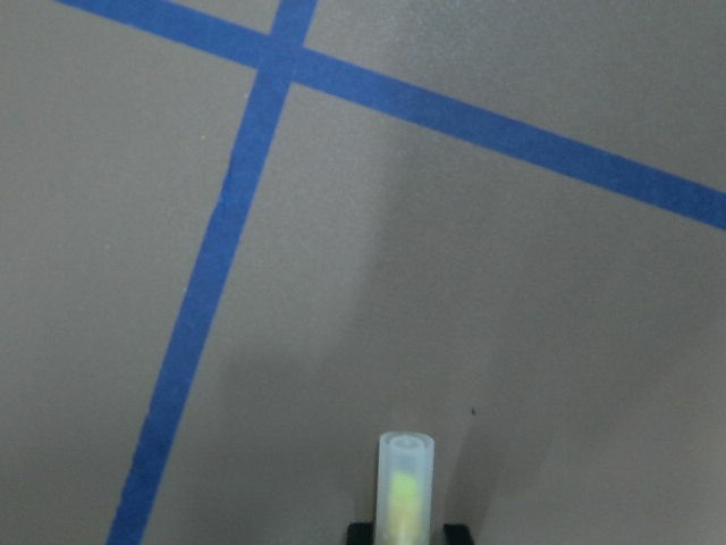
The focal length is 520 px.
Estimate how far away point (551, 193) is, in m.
0.153
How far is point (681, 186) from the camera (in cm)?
15.2
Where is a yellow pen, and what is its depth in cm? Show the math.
Pixel: (406, 483)
Opposite edges: (377, 487), (431, 490)
Size in pixels = √((431 − 377)² + (490 − 487)²) = 54 px
Physical size ≈ 1.5 cm
Depth = focal length × physical size ÷ size in pixels = 520 × 1.5 ÷ 54 = 14.4 cm
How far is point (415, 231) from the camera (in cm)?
15.4
